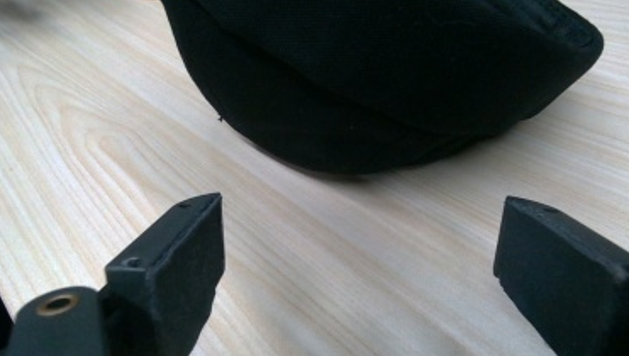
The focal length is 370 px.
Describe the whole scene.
A black fabric item that looks like a cap rests on a light wood-grain surface, partly cut off by the top of the photo. Two dark gripper fingers reach in from the lower left and lower right. The surface between them is empty.
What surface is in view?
It is a pale surface with a wood-grain pattern.
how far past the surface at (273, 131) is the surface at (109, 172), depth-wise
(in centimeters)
About 3.4 centimetres
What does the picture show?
It shows a black cap-like fabric item on a light wood-grain surface, in front of two dark gripper fingers.
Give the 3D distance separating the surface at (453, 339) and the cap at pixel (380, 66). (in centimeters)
About 9.1 centimetres
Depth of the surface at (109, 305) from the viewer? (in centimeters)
About 6.5 centimetres
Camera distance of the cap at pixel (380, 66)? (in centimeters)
About 11.8 centimetres
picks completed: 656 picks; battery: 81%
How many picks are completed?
656 picks have been completed.
